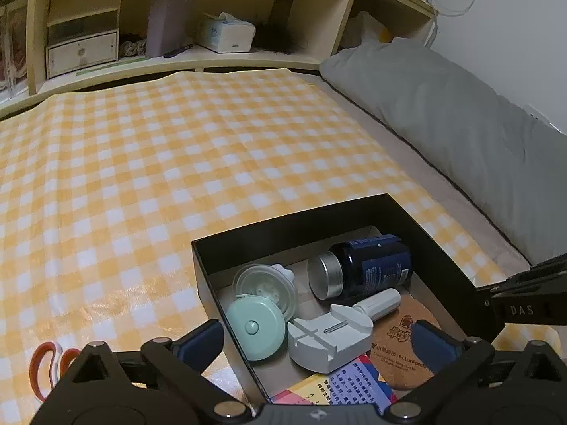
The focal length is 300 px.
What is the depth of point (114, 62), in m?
0.418
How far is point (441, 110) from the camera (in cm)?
48.5
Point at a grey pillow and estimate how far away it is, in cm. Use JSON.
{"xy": [538, 184], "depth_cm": 42.3}
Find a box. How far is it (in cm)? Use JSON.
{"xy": [286, 240], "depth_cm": 25.4}
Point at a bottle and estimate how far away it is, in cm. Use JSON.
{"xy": [357, 269], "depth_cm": 24.2}
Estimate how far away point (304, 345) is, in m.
0.192
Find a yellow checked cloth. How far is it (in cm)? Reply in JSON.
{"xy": [111, 179], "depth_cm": 27.7}
